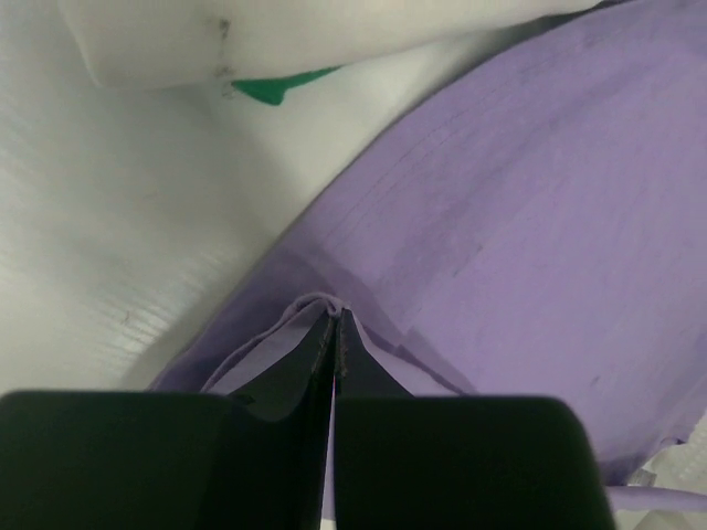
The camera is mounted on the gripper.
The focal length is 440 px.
<question>Roughly how far is the lavender t-shirt located at (530, 199) from the spot at pixel (443, 215) in the actual scene?</question>
<answer>5.5cm</answer>
<question>depth of the green t-shirt located at (278, 87)</question>
<answer>12.5cm</answer>
<question>Determine the distance from the spot at pixel (326, 57) to the green t-shirt located at (278, 87).</question>
<answer>2.4cm</answer>
<question>Which one is more distant from the lens: the spot at pixel (647, 142) or the spot at pixel (464, 160)?</question>
<answer>The spot at pixel (647, 142)</answer>
<question>Who's farther from the camera here, the spot at pixel (443, 215) or the spot at pixel (132, 357)?</question>
<answer>The spot at pixel (443, 215)</answer>
<question>Based on this photo, what's the distance between the spot at pixel (464, 160) and the spot at pixel (647, 142)?</question>
<answer>14.1cm</answer>
<question>Between the lavender t-shirt located at (530, 199) and the spot at pixel (420, 131), which is at greater depth?</question>
<answer>The lavender t-shirt located at (530, 199)</answer>
